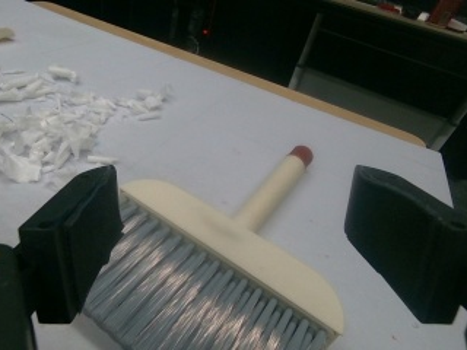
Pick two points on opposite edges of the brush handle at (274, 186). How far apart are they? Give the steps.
Physical span ≈ 2.1 cm
Endpoints: (266, 179), (285, 195)
Span in the image = sqrt((285 - 266)^2 + (195 - 179)^2) = 25 px
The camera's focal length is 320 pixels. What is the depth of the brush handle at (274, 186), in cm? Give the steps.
Distance = focal length * physical span / span in the image = 320 * 2.1 / 25 = 26.9 cm
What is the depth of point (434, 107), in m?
1.46
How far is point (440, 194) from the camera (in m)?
0.34
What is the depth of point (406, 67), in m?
1.43
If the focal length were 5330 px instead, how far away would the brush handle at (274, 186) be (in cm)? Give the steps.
Distance = focal length * physical span / span in the image = 5330 * 2.1 / 25 = 447.7 cm
